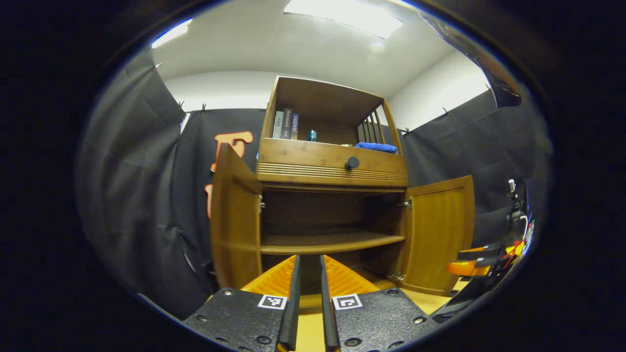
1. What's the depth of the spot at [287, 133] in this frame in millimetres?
~624 mm.
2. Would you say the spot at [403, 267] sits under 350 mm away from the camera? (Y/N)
N.
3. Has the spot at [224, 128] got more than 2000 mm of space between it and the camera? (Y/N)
N.
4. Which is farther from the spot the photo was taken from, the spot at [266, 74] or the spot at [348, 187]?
The spot at [266, 74].
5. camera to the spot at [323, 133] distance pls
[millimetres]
~881 mm.
